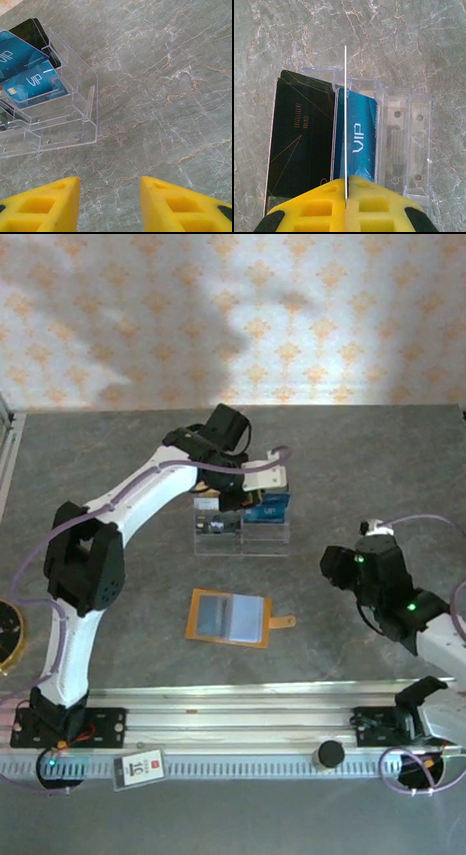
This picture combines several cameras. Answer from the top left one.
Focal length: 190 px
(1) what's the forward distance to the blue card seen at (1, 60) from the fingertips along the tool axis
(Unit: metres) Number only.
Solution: 0.127
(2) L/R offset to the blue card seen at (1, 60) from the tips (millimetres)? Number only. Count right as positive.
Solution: -110
